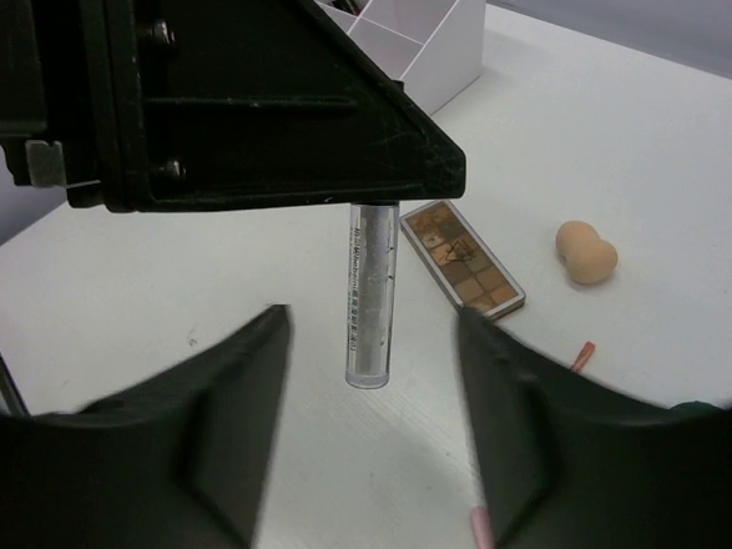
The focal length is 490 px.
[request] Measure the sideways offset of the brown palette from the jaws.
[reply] The lateral offset of the brown palette from the gripper fingertips is 84 mm to the right.
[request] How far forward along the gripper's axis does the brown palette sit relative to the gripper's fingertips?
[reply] Projected onto the approach axis, the distance from the fingertips to the brown palette comes to 166 mm.
